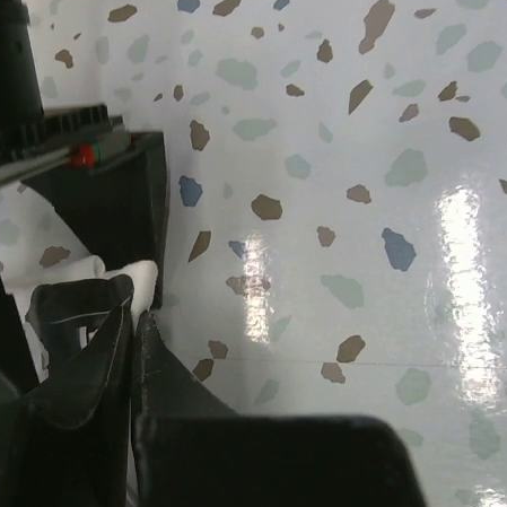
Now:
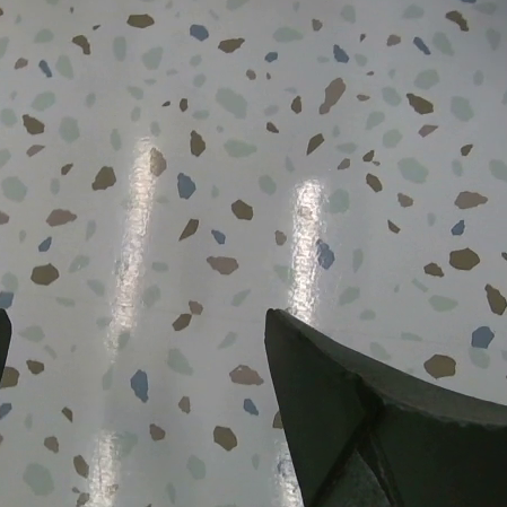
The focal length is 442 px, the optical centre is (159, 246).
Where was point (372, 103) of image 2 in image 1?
[440, 16]
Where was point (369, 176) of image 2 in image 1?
[454, 120]
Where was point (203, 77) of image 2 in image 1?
[199, 53]
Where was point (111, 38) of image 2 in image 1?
[93, 43]
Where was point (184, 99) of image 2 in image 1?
[178, 86]
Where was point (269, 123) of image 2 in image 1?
[289, 86]
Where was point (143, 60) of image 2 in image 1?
[129, 55]
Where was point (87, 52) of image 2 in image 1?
[70, 65]
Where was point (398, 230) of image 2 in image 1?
out of view
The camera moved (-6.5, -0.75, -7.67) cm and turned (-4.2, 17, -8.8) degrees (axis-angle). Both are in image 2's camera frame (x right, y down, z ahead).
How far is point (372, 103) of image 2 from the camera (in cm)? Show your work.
Match in image 1: (440, 16)
Lens distortion: small
Corrected for the turn = (440, 16) rotated by (4.2, -17, 8.8) degrees = (317, 41)
Shift in y = 41 - 103 = -62 px
Pixels from centre = 41 - 246 = -205 px
Depth = (focal length × move down - pixels from centre × move ahead) / shift = (442 × (-0.75) - (-205) × (-7.67)) / (-62) = (-331.5 - 1572.35) / (-62) = -1903.85 / (-62) = 30.7 cm
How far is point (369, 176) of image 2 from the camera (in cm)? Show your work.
Match in image 1: (454, 120)
Lens distortion: small
Corrected for the turn = (454, 120) rotated by (4.2, -17, 8.8) degrees = (311, 136)
Shift in x = 311 - 369 = -58 px
Pixels from centre = 311 - 159 = 152 px
Depth = (focal length × move right - pixels from centre × move ahead) / shift = (442 × (-6.5) - 152 × (-7.67)) / (-58) = (-2873 - (-1165.84)) / (-58) = -1707.16 / (-58) = 29.4 cm
